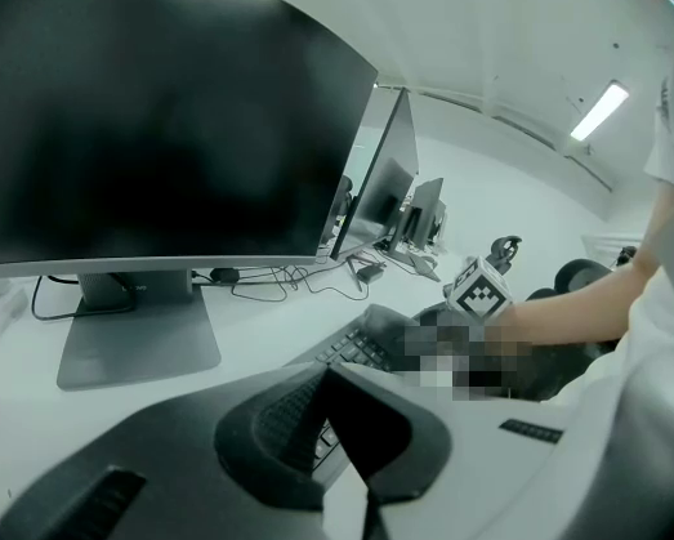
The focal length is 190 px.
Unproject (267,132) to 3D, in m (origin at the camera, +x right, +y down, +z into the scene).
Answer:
(-0.073, -0.149, 0.175)

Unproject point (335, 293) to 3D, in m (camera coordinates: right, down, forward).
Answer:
(-0.003, 0.060, 0.498)

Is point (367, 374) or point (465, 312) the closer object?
point (367, 374)

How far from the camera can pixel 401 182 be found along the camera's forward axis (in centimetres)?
62.1

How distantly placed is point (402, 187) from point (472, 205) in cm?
300.4

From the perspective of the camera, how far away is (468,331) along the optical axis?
0.24 metres

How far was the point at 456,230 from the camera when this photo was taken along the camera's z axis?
296.9cm

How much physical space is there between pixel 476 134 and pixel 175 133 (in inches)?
167.35

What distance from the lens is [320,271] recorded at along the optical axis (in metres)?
0.58

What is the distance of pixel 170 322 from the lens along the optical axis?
0.729ft

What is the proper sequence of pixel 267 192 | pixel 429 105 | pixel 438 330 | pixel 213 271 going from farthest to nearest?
pixel 429 105 → pixel 213 271 → pixel 438 330 → pixel 267 192

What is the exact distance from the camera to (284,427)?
65mm

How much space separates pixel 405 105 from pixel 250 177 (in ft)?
1.09

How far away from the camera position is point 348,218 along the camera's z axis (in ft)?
1.23

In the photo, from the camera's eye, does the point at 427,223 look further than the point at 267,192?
Yes

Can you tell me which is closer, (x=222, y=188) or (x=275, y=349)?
(x=222, y=188)

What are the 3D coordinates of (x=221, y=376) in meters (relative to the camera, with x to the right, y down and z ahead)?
(-0.143, 0.135, 0.200)

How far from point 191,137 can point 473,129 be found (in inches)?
168.99

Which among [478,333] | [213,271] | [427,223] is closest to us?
[478,333]

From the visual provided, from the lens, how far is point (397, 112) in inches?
11.38

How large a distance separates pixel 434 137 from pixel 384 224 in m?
3.55

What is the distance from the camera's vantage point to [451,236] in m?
3.02

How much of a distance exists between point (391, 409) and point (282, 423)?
0.04 metres
